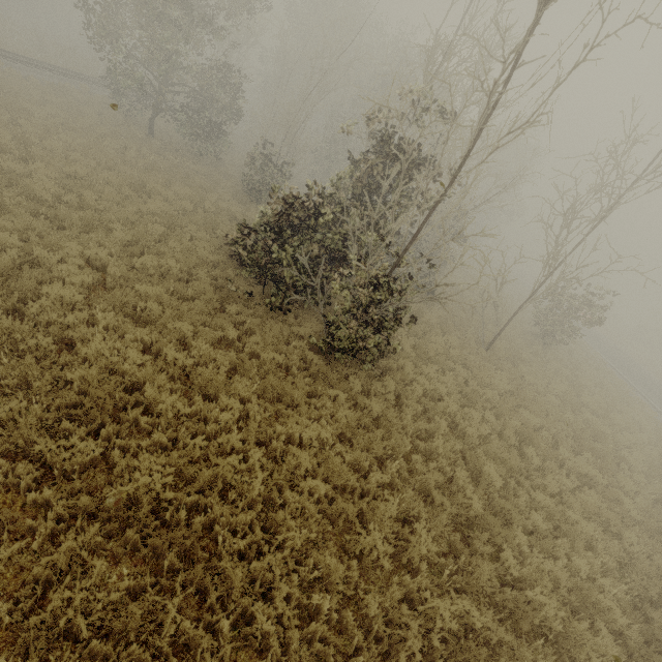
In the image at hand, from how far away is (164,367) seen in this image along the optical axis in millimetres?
6562

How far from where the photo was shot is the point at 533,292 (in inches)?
569

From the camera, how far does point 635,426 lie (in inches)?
594

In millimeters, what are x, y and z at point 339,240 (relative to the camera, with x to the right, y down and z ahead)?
(258, -2660, 9727)

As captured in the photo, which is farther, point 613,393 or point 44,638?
point 613,393

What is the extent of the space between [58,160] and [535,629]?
1874 cm

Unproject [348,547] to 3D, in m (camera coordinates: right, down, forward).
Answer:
(0.28, 3.55, 5.43)

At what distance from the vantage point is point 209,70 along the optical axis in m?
18.9

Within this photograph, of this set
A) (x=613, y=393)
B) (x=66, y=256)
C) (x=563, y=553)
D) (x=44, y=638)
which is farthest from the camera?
(x=613, y=393)

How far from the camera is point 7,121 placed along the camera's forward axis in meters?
13.6

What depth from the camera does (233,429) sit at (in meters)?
6.07

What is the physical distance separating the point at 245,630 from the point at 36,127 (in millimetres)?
18843

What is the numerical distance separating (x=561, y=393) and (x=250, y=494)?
1511 centimetres

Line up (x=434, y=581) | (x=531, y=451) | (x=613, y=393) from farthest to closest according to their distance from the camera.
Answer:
(x=613, y=393)
(x=531, y=451)
(x=434, y=581)

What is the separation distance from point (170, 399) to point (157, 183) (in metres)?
12.7

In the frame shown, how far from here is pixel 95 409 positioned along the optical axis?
198 inches

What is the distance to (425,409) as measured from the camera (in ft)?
32.3

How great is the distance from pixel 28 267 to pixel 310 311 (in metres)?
6.95

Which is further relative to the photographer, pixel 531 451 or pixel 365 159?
pixel 531 451

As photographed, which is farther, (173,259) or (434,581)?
(173,259)

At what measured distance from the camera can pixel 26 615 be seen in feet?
11.2

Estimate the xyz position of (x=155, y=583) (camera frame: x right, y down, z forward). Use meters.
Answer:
(-2.14, 3.09, 4.04)

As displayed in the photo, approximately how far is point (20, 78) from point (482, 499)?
29833 millimetres
